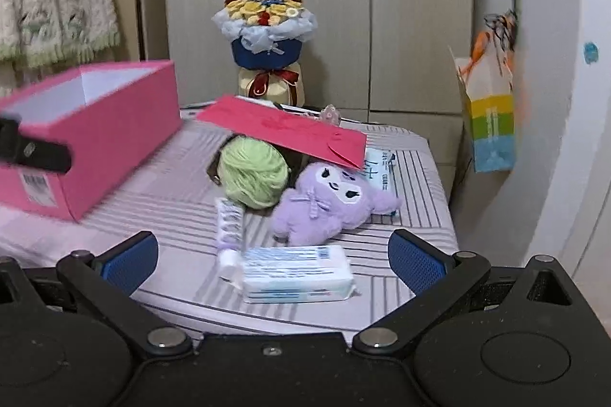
> Need depth of the pink box at (111, 111) from the camera.
0.38 m
> is the green yarn ball at (253, 172) over 0.03 m wide
True or false?
true
> If I'm looking through this camera, how far away is the green yarn ball at (253, 172)?
0.33 m
